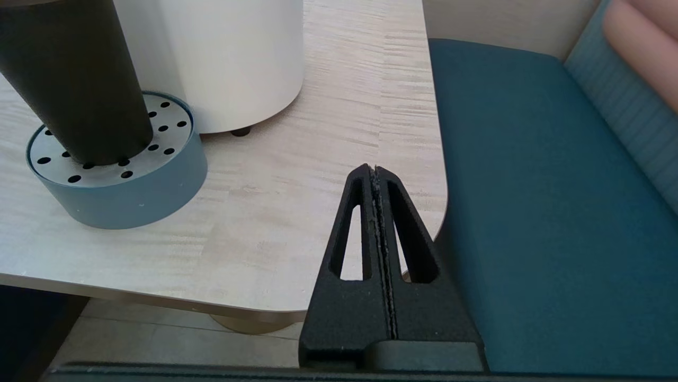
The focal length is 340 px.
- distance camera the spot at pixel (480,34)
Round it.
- 49 inches
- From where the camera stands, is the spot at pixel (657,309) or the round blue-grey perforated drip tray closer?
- the round blue-grey perforated drip tray
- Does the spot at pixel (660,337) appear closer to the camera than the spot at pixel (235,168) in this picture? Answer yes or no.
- no
